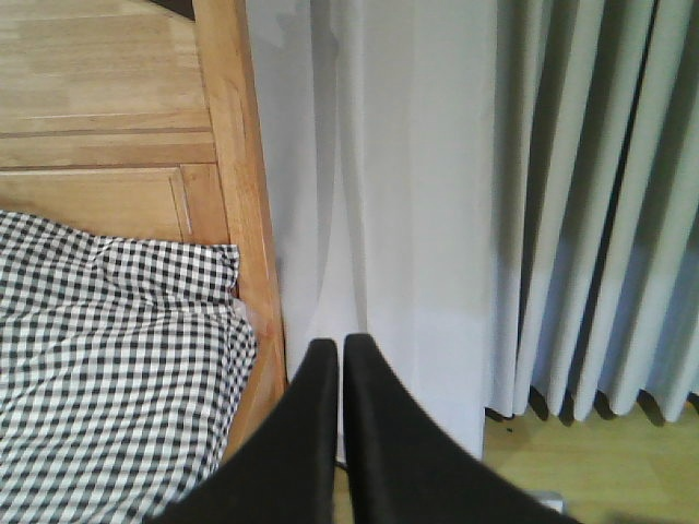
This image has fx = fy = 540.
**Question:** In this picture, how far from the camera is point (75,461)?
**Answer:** 24.4 inches

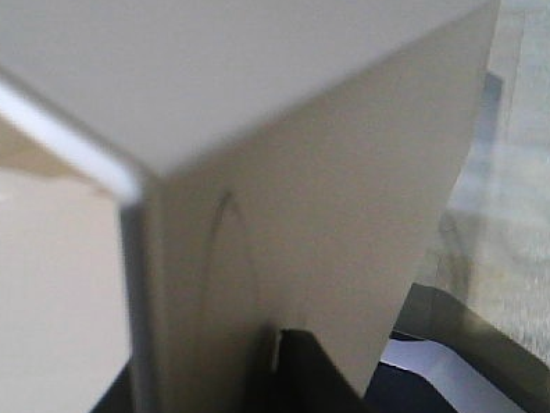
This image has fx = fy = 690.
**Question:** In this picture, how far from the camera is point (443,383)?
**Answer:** 28.3 inches

